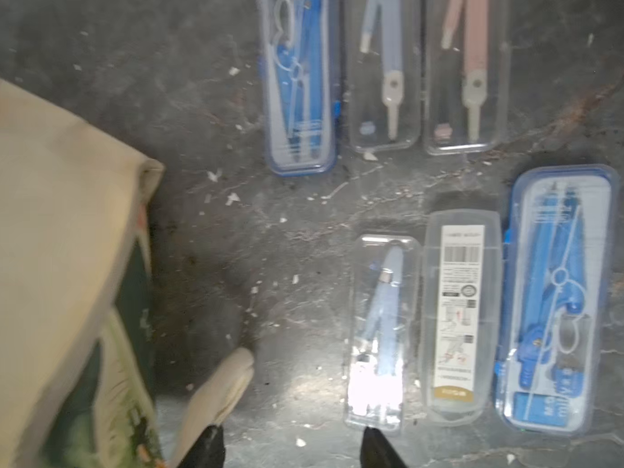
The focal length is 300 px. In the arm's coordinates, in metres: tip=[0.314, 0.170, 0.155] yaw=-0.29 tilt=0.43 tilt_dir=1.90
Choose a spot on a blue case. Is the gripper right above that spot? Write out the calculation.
Blue case: pixel (557, 297)
Where the gripper would land: (348, 315)
Gap right in the picture ≈ 0.131 m
Gap up in the picture ≈ 0.022 m
Picture right, in the arm's axes = (cos(yaw), sin(yaw)) = (cos(-0.29), sin(-0.29)) = (0.958, -0.286)
Picture up, in the arm's axes = (-sin(yaw), cos(yaw)) = (0.286, 0.958)
Move = gap right × picture right + gap up × picture up = 0.131 × (0.958, -0.286) + 0.022 × (0.286, 0.958) = (0.132, -0.016) m
New position = tip + move = (0.314, 0.170) + (0.132, -0.016) = (0.446, 0.154) m
Length of the move = √(0.132² + (-0.016)²) = 0.133 m
Lined up (within 0.02 m)? 0.133 ≥ 0.02, so no
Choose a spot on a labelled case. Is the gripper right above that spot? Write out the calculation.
Labelled case: pixel (462, 315)
Where the gripper would land: (348, 315)
Gap right in the picture ≈ 0.078 m
Gap up in the picture ≈ 0.007 m
Picture right, in the arm's axes = (cos(yaw), sin(yaw)) = (cos(-0.29), sin(-0.29)) = (0.958, -0.286)
Picture up, in the arm's axes = (-sin(yaw), cos(yaw)) = (0.286, 0.958)
Move = gap right × picture right + gap up × picture up = 0.078 × (0.958, -0.286) + 0.007 × (0.286, 0.958) = (0.077, -0.016) m
New position = tip + move = (0.314, 0.170) + (0.077, -0.016) = (0.391, 0.154) m
Length of the move = √(0.077² + (-0.016)²) = 0.079 m
Lined up (within 0.02 m)? 0.079 ≥ 0.02, so no
